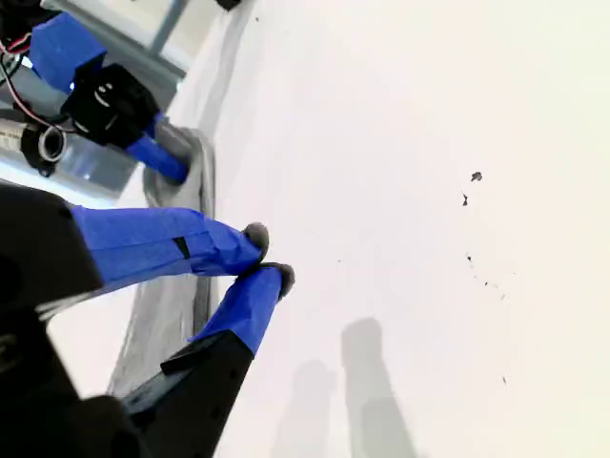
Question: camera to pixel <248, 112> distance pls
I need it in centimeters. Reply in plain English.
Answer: The depth is 36.0 cm.

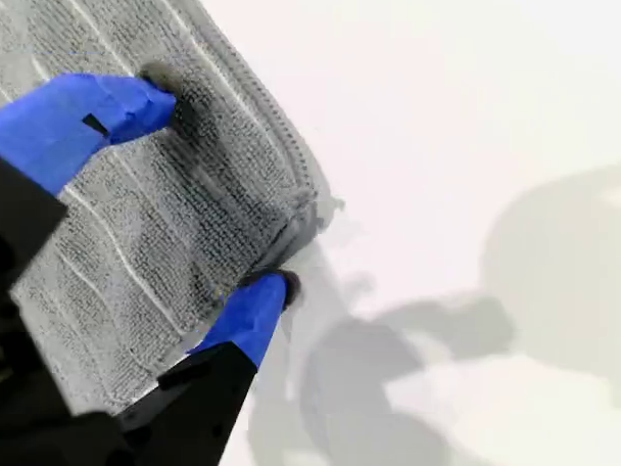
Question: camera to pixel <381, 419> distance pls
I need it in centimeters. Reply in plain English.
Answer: The depth is 15.1 cm.

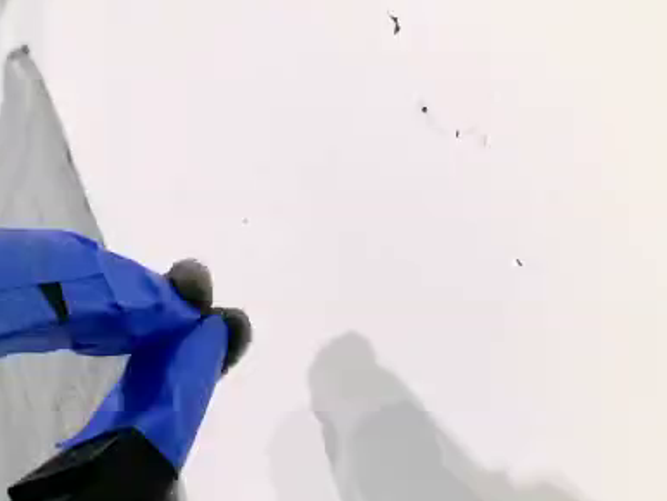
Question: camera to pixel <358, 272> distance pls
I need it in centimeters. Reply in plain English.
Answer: The depth is 15.1 cm.

